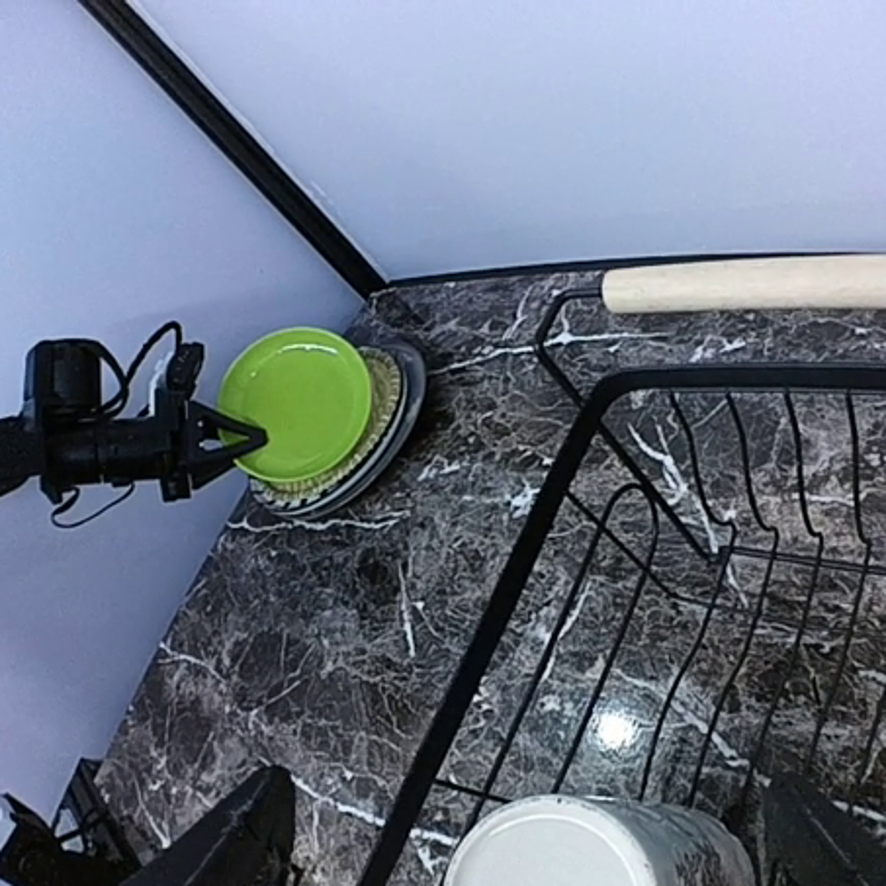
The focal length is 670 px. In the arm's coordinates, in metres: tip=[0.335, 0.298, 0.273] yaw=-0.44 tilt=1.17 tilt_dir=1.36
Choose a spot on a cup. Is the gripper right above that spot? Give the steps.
Cup: at (554, 865)
Spot straight below the gripper: (789, 865)
Error right in the picture ≈ -0.047 m
Error up in the picture ≈ 0.000 m
Picture right, in the arm's axes = (cos(yaw), sin(yaw)) = (cos(-0.44), sin(-0.44)) = (0.905, -0.426)
Picture up, in the arm's axes = (-sin(yaw), cos(yaw)) = (0.426, 0.905)
Move = error right × picture right + error up × picture up = -0.047 × (0.905, -0.426) + 0.000 × (0.426, 0.905) = (-0.043, 0.020) m
New position = tip + move = (0.335, 0.298) + (-0.043, 0.020) = (0.292, 0.318) m
Distance to move = √((-0.043)² + 0.020²) = 0.047 m
Lined up (within 0.02 m)? 0.047 ≥ 0.02, so no
